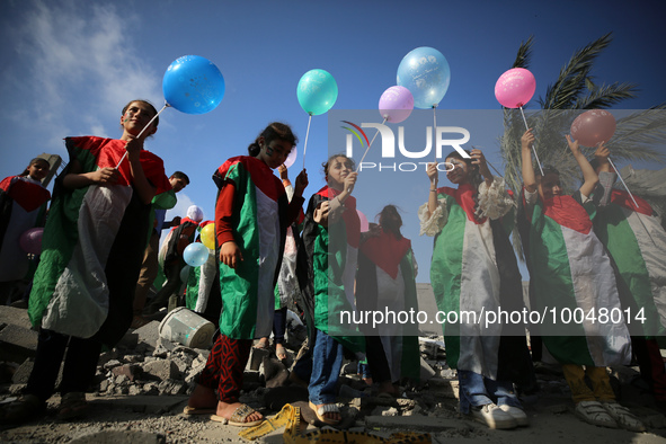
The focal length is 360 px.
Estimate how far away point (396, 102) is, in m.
3.156
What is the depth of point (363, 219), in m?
3.346
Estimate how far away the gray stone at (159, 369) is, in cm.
294.1
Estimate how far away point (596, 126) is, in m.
2.848
